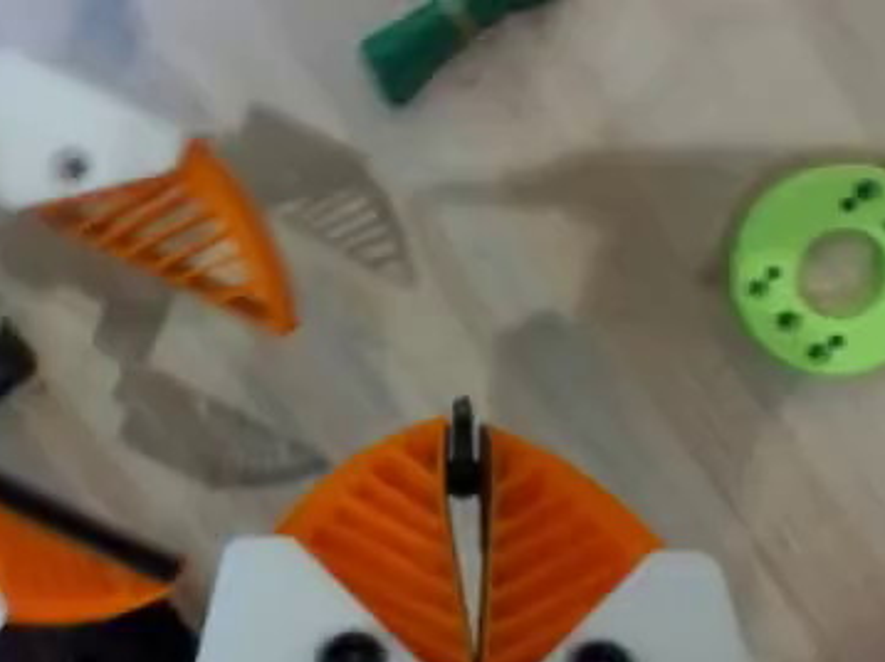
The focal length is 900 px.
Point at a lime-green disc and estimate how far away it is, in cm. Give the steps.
Location: (834, 198)
Edge pixels: (841, 166), (841, 374)
Apparent size = 374 - 166 = 208 px
Physical size ≈ 8.6 cm
Depth = focal length * physical size / apparent size = 900 * 8.6 / 208 = 37.2 cm
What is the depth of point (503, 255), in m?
0.412
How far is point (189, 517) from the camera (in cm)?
46.5
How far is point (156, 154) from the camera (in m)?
0.238
